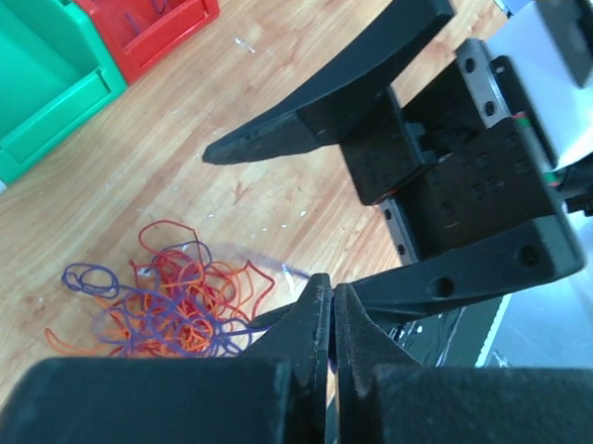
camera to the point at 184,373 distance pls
That's 1.4 inches.
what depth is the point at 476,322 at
Roughly 21.0 inches from the viewpoint.
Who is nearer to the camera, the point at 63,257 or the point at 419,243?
It looks like the point at 419,243 is nearer.
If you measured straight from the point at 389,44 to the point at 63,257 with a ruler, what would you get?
That's roughly 12.6 inches.
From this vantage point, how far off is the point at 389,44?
About 6.7 inches.
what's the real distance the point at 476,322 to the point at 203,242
Around 13.9 inches, point to point.
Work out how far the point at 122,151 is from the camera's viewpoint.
It's roughly 15.8 inches from the lens.
